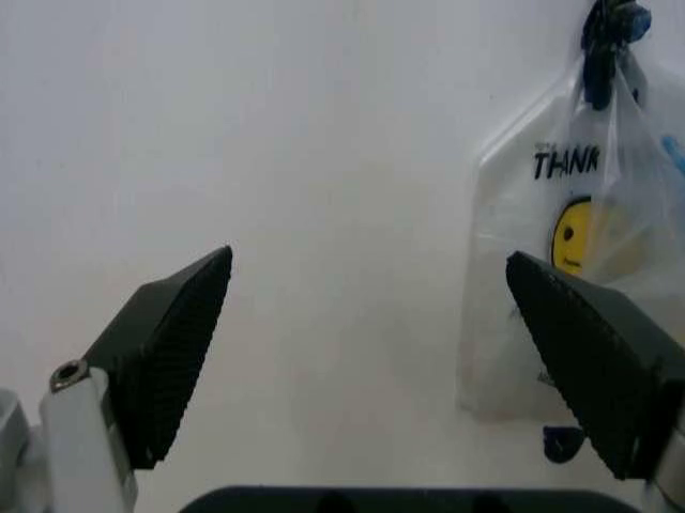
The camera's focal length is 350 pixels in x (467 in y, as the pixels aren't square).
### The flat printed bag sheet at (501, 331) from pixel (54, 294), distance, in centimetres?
~57.3 centimetres

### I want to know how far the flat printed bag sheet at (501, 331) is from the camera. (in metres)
~0.458 metres

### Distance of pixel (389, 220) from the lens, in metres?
~0.437 metres

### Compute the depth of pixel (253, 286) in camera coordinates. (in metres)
~0.443 metres

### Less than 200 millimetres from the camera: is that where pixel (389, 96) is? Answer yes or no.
No

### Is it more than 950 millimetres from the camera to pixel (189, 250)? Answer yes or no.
No

